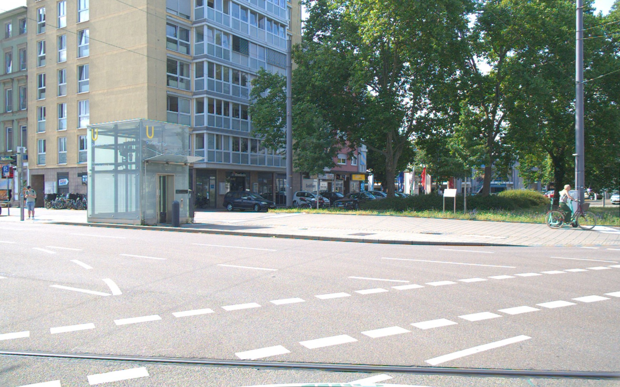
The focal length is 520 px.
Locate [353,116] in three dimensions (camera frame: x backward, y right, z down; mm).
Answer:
(-43770, 3205, -5895)

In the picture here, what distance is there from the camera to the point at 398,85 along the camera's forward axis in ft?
132

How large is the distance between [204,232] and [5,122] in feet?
130

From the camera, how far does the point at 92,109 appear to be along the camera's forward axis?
42.1 m

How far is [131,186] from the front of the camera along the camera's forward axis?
22727 millimetres

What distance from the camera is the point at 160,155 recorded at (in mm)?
22080

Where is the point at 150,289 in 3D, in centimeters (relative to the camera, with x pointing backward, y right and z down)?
(-816, -257, 147)

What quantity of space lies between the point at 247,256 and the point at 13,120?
46.1 meters

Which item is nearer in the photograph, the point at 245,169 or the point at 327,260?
the point at 327,260

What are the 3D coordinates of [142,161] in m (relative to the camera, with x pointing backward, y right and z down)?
(-22.33, -7.39, -1.19)

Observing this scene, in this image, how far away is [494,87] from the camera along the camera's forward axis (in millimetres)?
42064

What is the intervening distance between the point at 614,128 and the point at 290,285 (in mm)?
39066

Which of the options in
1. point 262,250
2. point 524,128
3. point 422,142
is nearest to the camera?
point 262,250

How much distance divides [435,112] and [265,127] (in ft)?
43.4

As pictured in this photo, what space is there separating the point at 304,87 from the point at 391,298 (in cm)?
3231

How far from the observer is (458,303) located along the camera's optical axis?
22.6 ft

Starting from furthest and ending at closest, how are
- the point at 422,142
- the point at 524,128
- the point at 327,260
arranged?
the point at 422,142 > the point at 524,128 > the point at 327,260

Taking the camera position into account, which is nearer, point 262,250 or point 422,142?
point 262,250

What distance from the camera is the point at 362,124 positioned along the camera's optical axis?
41.0 metres

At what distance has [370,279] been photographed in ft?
28.7

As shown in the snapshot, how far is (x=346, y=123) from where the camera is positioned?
138ft

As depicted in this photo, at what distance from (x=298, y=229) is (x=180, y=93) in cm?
2489

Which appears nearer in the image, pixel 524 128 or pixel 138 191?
pixel 138 191
